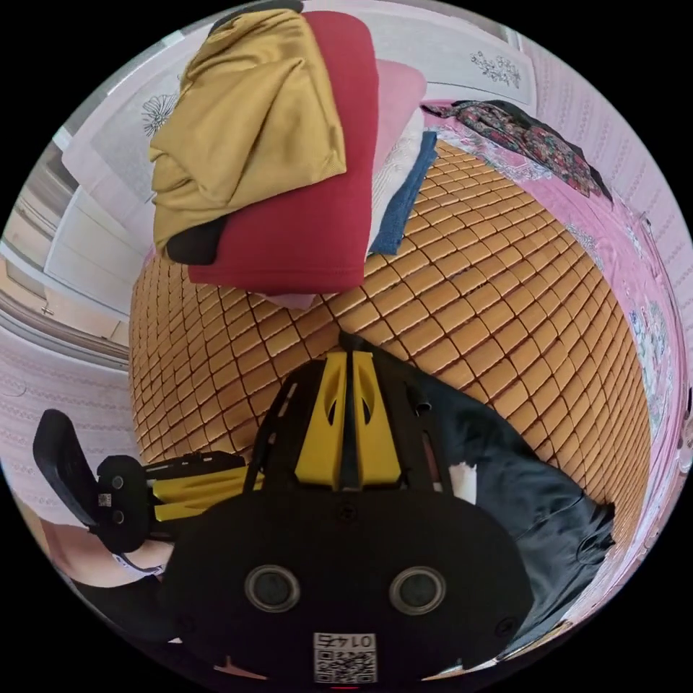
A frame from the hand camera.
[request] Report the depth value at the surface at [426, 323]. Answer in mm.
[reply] 216
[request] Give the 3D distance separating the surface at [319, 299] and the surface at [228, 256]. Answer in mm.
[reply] 123
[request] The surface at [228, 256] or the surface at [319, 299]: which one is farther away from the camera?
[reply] surface at [319, 299]
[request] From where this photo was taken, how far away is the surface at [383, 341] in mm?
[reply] 222
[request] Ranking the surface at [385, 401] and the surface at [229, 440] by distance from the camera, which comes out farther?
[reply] surface at [229, 440]
